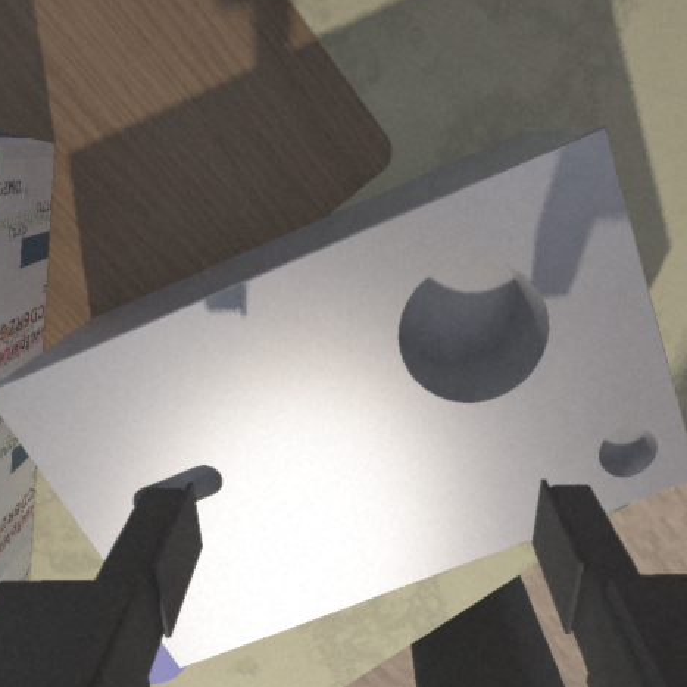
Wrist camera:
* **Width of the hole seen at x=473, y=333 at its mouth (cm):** 3.9 centimeters
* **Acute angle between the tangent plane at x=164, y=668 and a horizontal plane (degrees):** 0°
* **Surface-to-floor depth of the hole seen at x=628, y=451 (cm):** 0.7 centimeters
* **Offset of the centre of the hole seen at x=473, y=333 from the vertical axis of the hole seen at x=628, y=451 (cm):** 5.8 centimeters
